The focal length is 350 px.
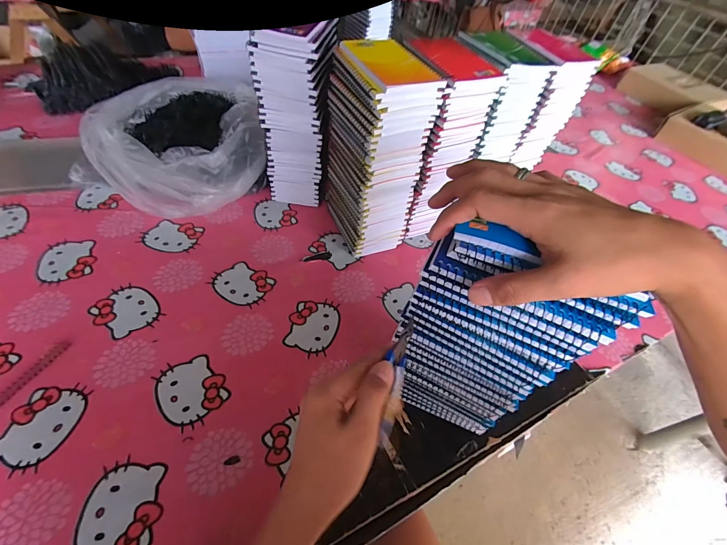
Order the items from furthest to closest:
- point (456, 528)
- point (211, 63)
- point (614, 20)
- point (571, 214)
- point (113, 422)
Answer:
point (614, 20) > point (456, 528) > point (211, 63) > point (113, 422) > point (571, 214)

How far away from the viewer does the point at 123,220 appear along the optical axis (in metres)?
0.59

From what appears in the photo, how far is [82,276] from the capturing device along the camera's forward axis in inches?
20.29

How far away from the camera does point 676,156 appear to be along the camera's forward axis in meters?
0.96

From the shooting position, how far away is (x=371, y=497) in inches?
14.85

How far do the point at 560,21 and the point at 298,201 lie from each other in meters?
1.93

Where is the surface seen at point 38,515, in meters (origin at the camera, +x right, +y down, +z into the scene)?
(-0.316, 0.237, 0.336)

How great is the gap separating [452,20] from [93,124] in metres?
2.52

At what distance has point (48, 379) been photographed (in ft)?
1.36

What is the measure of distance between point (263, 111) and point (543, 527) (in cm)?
148.3

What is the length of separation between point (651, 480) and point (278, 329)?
167.5 centimetres

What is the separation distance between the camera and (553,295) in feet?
0.69

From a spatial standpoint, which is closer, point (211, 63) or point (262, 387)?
point (262, 387)

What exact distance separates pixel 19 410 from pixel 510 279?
53.4 centimetres

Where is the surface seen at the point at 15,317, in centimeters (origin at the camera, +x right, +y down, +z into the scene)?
(-46.5, 6.0, 46.1)

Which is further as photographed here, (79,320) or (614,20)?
(614,20)

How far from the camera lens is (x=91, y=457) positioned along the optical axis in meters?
0.37

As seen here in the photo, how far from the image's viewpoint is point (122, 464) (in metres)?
0.37

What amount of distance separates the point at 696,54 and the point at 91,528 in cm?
219.2

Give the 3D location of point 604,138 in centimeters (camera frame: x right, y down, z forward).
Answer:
(70.5, -39.2, 101.0)

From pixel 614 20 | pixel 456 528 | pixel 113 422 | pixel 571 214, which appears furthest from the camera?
pixel 614 20

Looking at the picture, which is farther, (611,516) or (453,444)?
(611,516)

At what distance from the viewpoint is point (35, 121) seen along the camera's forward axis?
74.6 cm
